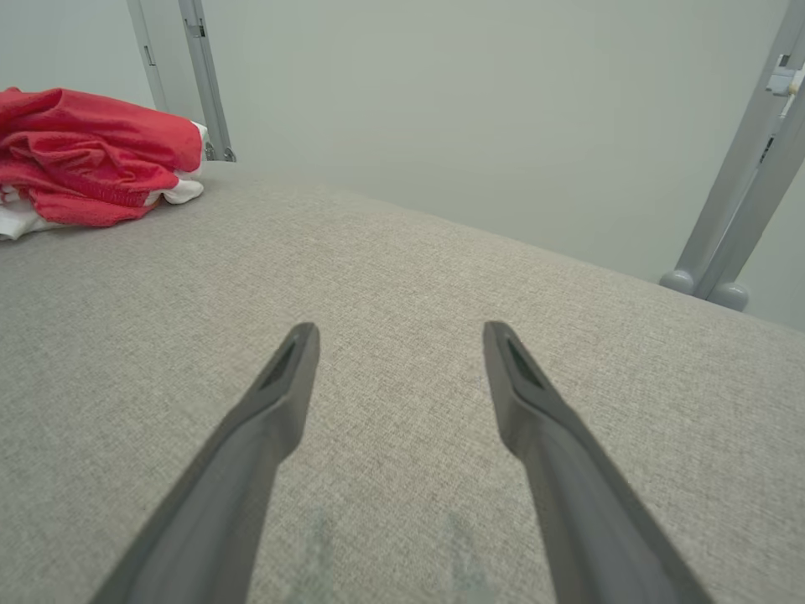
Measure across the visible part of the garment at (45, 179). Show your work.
Physical span ≈ 10.6 cm
Edge pixels: (30, 92), (54, 227)
Span in pixels = √((54 − 30)² + (227 − 92)²) = 137 px
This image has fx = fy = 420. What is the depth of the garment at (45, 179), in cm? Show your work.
Depth = focal length × physical span / span in pixels = 420 × 10.6 / 137 = 32.5 cm
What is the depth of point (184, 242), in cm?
33.0
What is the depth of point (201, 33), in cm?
89.0
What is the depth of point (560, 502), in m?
0.066
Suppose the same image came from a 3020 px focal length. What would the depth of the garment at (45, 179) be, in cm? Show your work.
Depth = focal length × physical span / span in pixels = 3020 × 10.6 / 137 = 233.7 cm
